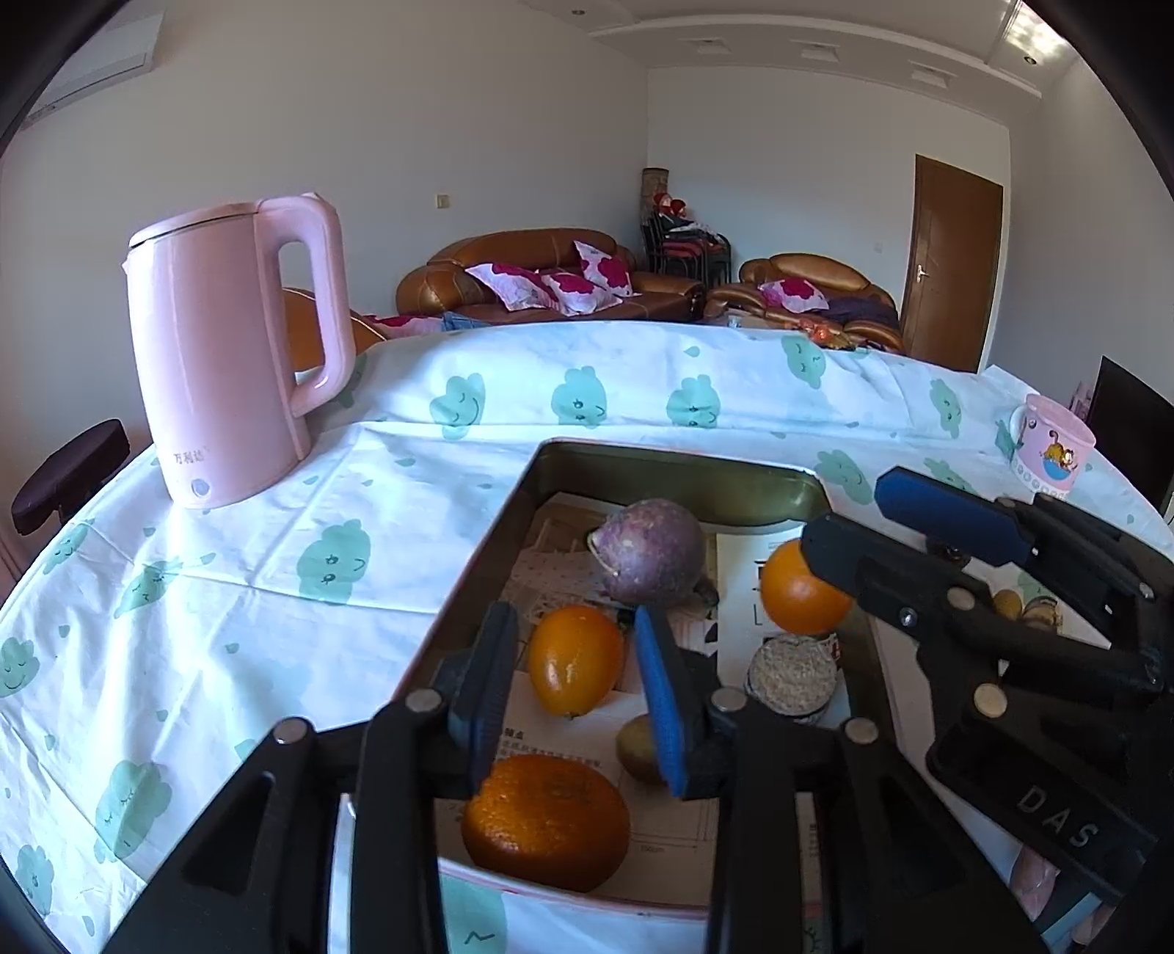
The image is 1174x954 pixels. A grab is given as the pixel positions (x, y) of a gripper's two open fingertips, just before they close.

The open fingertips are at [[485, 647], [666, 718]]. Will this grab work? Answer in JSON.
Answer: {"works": false, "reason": "blocked"}

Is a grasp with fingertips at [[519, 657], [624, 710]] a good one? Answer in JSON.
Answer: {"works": true}

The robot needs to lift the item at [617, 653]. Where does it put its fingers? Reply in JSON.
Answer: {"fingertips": [[519, 651], [637, 694]]}

